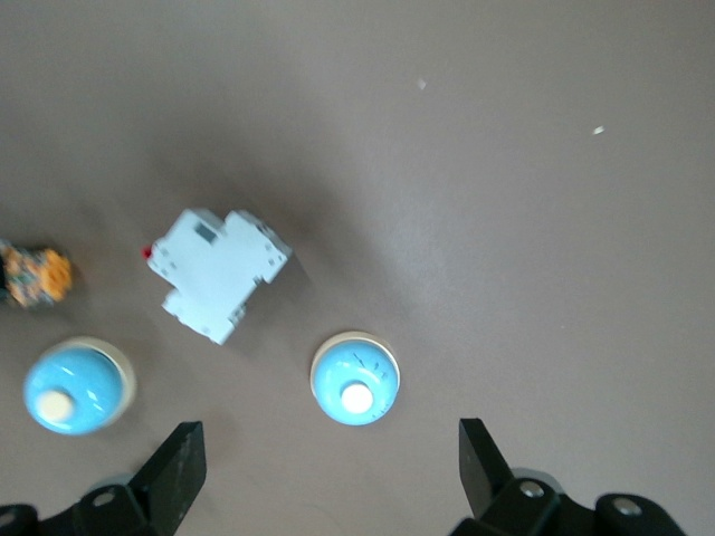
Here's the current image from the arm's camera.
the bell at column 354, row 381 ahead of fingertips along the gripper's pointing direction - 0.12 meters.
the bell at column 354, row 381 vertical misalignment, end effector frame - 0.03 meters down.
